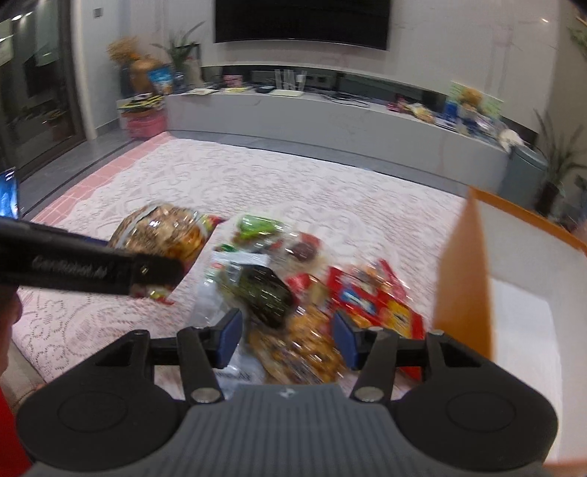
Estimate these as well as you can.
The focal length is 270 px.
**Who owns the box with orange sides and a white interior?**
Can't tell from the photo.

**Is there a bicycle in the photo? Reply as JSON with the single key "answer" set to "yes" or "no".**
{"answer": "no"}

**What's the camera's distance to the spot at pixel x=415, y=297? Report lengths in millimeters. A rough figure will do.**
about 302 millimeters

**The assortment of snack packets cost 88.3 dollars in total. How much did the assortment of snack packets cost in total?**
88.3 dollars

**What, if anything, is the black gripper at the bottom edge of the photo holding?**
It doesn't appear to be holding anything, as its two jaws are open.

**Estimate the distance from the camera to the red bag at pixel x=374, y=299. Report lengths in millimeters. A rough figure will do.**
about 252 millimeters

